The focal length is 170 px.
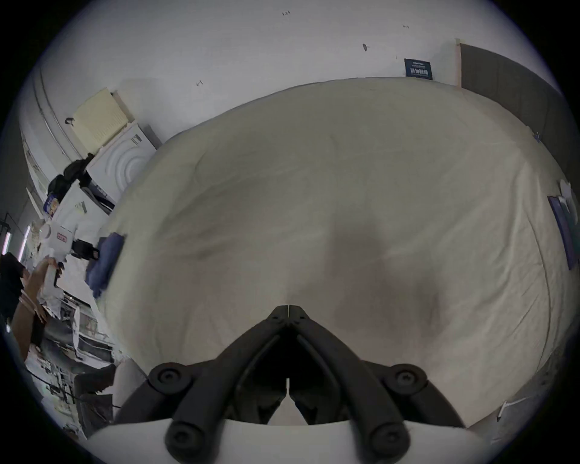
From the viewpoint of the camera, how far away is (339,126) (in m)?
0.27

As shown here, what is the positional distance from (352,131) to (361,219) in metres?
0.19

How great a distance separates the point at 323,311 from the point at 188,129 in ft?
4.35

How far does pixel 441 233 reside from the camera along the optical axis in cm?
12.4

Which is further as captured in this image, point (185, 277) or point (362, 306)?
point (185, 277)

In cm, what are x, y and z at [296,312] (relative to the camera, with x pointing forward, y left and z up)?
(8.9, -0.3, -4.5)

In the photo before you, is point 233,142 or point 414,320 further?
point 233,142

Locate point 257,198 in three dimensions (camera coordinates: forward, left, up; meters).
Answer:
(0.219, 0.043, 0.044)

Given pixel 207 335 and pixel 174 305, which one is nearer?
pixel 207 335

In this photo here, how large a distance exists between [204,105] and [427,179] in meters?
1.25

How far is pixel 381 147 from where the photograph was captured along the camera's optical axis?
21.0 centimetres

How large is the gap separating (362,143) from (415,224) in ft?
0.51

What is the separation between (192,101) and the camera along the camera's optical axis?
796 mm

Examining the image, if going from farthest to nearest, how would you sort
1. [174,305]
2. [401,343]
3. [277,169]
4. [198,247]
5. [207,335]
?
[277,169] → [198,247] → [174,305] → [207,335] → [401,343]

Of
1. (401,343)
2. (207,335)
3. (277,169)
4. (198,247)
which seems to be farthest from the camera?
(277,169)

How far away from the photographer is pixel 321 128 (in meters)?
0.28

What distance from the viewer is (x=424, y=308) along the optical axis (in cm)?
10.0

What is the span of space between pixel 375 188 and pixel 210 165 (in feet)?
1.06

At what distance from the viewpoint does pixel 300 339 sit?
0.220 feet

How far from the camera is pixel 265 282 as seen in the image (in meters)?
0.15

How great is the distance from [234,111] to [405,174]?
0.86 m

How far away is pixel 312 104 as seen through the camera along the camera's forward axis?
390 mm

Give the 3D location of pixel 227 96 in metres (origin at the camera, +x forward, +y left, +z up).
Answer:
(0.786, 0.379, 0.828)
